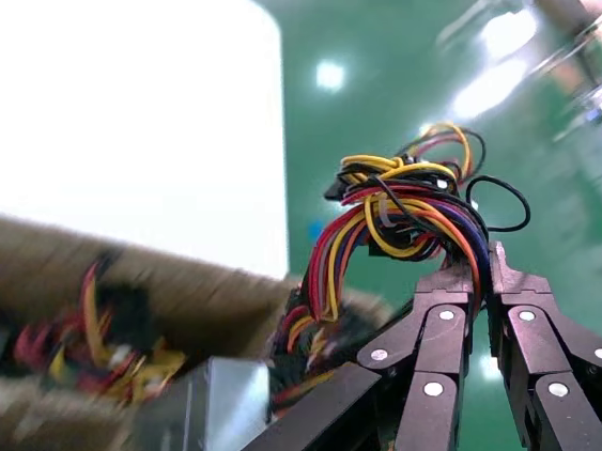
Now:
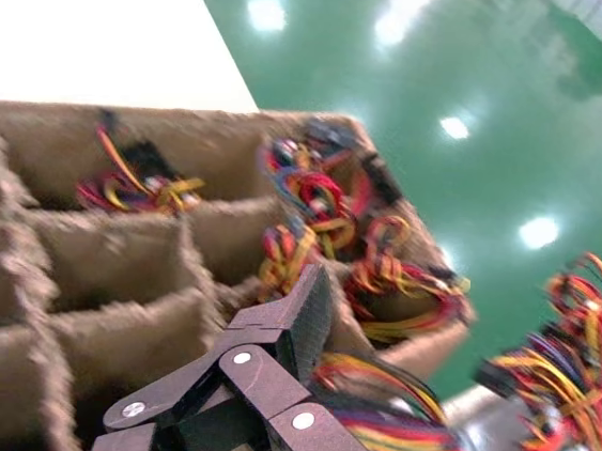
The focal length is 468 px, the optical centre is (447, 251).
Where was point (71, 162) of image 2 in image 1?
[32, 288]
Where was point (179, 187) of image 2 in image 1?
[147, 372]
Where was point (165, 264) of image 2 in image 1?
[82, 450]
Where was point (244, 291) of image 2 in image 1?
out of view
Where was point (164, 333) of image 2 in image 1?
out of view
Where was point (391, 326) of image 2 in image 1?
out of view
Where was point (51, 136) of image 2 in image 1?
[23, 261]
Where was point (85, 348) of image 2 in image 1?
out of view
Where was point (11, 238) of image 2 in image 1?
out of view
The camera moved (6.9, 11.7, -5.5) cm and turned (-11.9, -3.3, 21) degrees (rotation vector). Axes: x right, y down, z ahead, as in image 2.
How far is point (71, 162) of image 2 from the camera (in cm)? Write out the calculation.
Match in image 1: (32, 288)
Lens distortion: too large to triangulate
Depth by eye ≈ 35.4 cm
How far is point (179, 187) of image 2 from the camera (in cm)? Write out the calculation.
Match in image 1: (147, 372)
Lens distortion: small
Without the rotation = (147, 372) rotated by (11.9, 3.3, -21) degrees = (238, 358)
Parallax in y = 358 - 187 = 171 px
Pixels from centre = 358 - 251 = 107 px
Depth = (focal length * move down - pixels from centre * move ahead) / parallax = (468 * 11.7 - 107 * (-5.5)) / 171 = (5475.6 - (-588.5)) / 171 = 6064.1 / 171 = 35.5 cm
